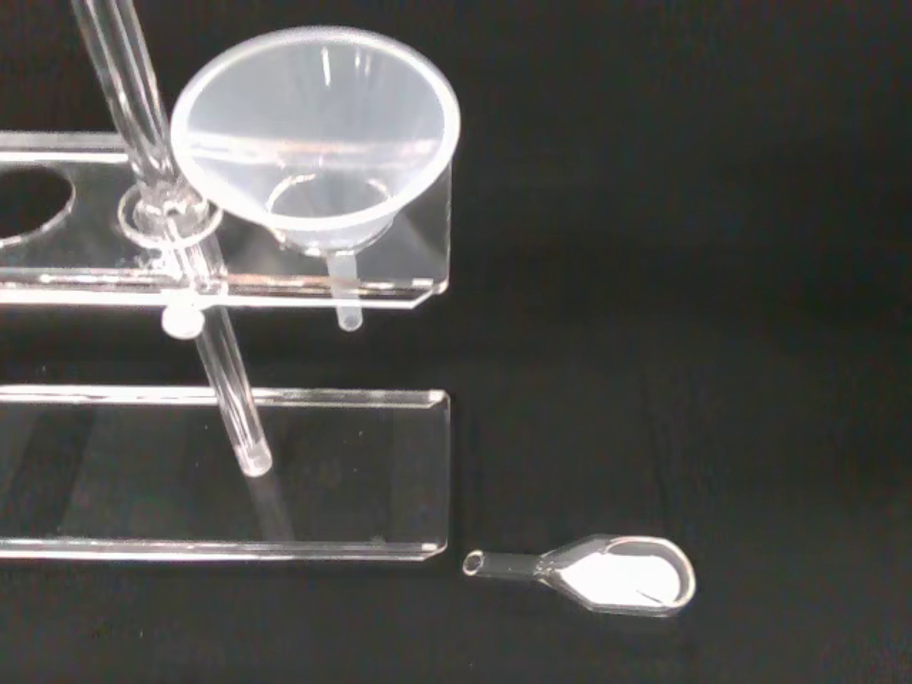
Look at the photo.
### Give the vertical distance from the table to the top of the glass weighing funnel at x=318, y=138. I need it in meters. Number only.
0.233

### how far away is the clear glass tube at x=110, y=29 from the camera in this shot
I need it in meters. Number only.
0.251

